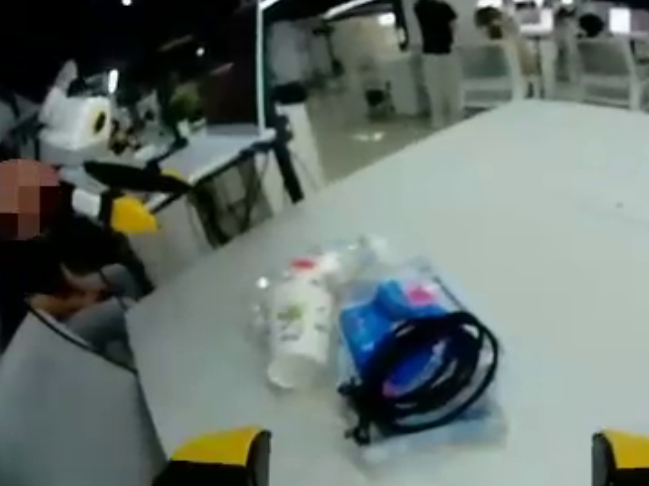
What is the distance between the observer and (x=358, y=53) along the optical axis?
4.49m

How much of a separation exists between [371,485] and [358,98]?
472.9 cm

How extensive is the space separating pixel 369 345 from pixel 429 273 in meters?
0.11

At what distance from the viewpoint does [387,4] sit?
4447mm

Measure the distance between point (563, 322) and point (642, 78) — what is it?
2.75 m

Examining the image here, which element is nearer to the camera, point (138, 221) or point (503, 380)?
point (503, 380)

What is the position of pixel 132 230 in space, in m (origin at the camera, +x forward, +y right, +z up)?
(0.318, -0.177, 0.012)

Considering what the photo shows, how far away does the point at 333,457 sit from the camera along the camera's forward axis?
26.1 cm

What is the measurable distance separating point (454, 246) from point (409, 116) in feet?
12.78

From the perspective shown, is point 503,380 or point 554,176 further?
point 554,176

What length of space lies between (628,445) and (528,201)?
477mm

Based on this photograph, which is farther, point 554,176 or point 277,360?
point 554,176

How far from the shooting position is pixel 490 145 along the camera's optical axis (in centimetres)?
71.5

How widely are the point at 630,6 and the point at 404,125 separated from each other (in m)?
2.55

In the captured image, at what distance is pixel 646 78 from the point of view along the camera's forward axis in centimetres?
182.7

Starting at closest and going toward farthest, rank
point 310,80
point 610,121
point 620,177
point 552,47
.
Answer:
point 620,177 < point 610,121 < point 552,47 < point 310,80

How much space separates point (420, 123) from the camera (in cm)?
373.4

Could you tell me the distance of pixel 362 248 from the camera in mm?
430

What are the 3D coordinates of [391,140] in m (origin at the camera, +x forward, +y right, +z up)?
(3.462, 0.601, 0.970)

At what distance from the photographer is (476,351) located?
0.811 ft

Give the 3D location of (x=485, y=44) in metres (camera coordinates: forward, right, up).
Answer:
(2.202, 1.025, 1.392)

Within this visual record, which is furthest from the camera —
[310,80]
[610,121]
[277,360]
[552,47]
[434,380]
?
[310,80]

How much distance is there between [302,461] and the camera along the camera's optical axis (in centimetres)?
26.6
